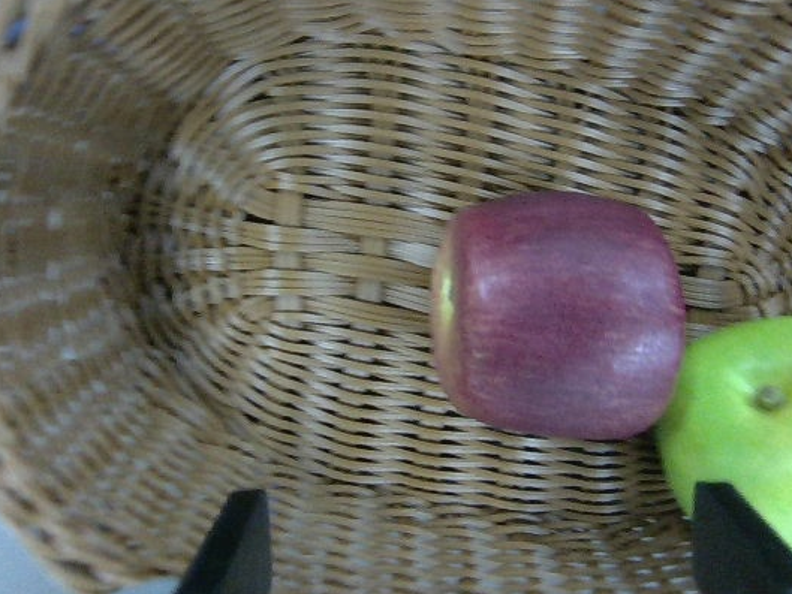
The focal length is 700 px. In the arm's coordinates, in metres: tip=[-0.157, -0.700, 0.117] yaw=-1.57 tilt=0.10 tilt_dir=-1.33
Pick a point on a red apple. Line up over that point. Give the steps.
Red apple: pixel (560, 316)
Where the gripper would land: (428, 376)
Error right in the picture ≈ 0.032 m
Error up in the picture ≈ 0.034 m
Picture right, in the arm's axes = (cos(yaw), sin(yaw)) = (cos(-1.57), sin(-1.57)) = (0.001, -1.000)
Picture up, in the arm's axes = (-sin(yaw), cos(yaw)) = (1.000, 0.001)
Move = error right × picture right + error up × picture up = 0.032 × (0.001, -1.000) + 0.034 × (1.000, 0.001) = (0.034, -0.032) m
New position = tip + move = (-0.157, -0.700) + (0.034, -0.032) = (-0.123, -0.732) m
Length of the move = √(0.034² + (-0.032)²) = 0.047 m
Lined up to begin with (within 0.02 m)? 0.047 ≥ 0.02, so no
